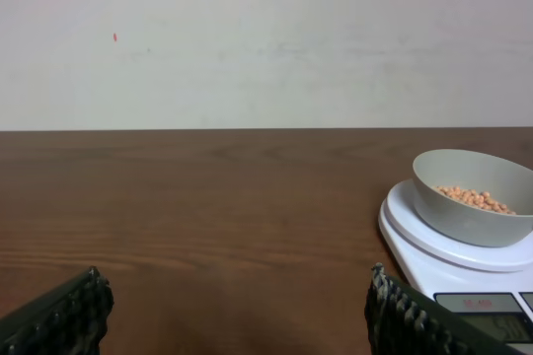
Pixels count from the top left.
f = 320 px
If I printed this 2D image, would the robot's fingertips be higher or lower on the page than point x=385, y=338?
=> Higher
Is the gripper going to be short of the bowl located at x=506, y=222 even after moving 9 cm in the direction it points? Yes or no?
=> Yes
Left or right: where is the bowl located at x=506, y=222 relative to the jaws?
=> right
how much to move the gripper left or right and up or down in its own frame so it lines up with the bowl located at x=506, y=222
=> Right by 21.2 cm; down by 7.2 cm
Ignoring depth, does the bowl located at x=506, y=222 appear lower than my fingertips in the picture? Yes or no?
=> No
